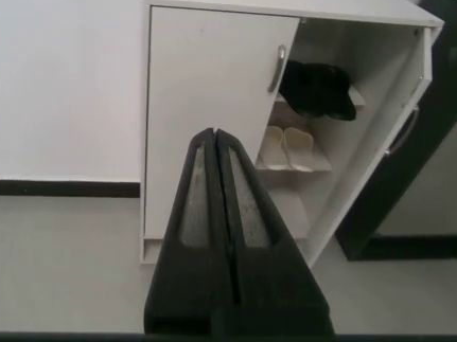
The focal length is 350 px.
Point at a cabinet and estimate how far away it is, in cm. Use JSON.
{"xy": [215, 78], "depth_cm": 60.8}
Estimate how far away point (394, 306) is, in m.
1.01
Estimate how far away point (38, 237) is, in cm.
104.8
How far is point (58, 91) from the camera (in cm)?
91.5
